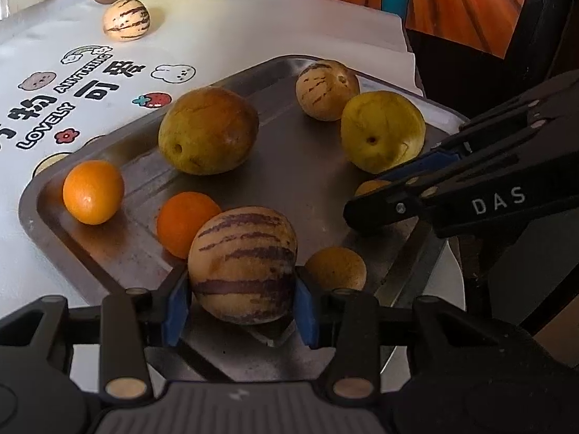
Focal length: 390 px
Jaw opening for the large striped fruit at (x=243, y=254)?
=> 1.5 inches.
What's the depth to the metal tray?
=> 9.9 inches.
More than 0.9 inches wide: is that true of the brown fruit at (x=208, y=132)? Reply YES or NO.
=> YES.
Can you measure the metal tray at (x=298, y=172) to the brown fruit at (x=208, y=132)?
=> 3.0 inches.
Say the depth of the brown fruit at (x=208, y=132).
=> 8.1 inches.
